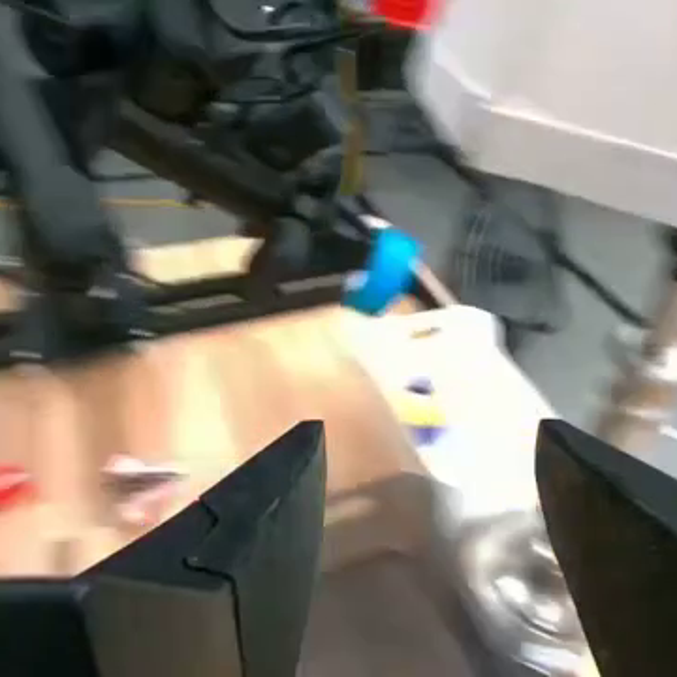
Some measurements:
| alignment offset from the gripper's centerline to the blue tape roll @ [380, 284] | 1.3 cm to the left, then 6.2 cm down. |
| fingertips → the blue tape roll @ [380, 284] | 33.3 cm. |
